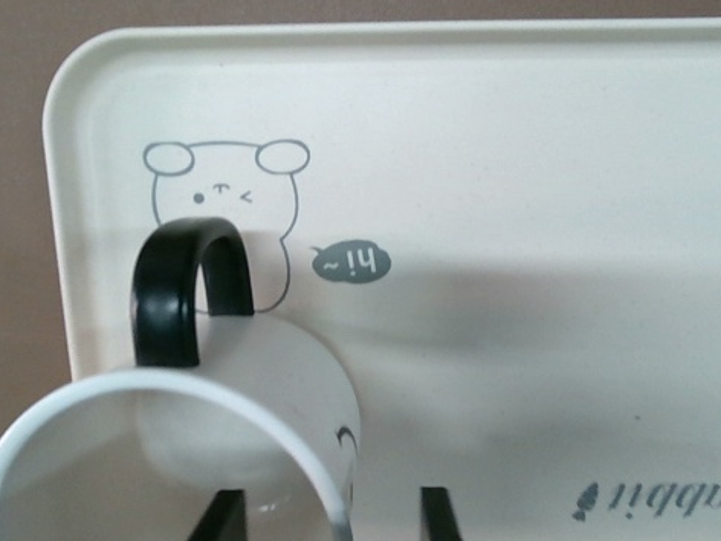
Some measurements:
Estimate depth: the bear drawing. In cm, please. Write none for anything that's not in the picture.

21.5 centimeters

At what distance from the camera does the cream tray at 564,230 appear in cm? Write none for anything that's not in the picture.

21.1 centimeters

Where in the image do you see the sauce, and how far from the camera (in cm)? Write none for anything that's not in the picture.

none

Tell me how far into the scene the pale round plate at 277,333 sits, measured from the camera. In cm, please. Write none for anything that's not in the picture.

none

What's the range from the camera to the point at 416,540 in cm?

23.1 centimeters

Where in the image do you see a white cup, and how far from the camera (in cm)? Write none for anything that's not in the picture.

290,366, 17.6 centimeters

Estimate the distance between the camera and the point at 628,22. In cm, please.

19.6 centimeters

